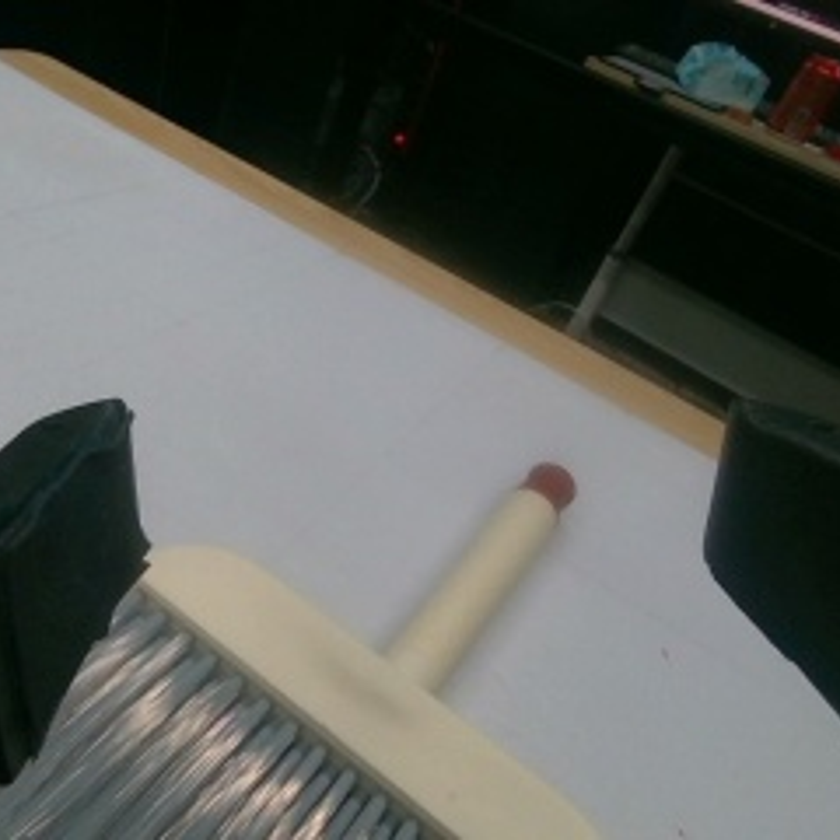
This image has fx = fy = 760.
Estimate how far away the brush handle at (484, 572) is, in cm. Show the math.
True size ≈ 2.1 cm
Opposite edges: (464, 556), (510, 593)
Size in pixels = sqrt((510 - 464)^2 + (593 - 556)^2) = 59 px
Depth = focal length * true size / size in pixels = 760 * 2.1 / 59 = 27.1 cm
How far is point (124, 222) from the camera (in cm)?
43.0
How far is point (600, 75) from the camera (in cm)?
110.0
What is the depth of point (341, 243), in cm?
53.8
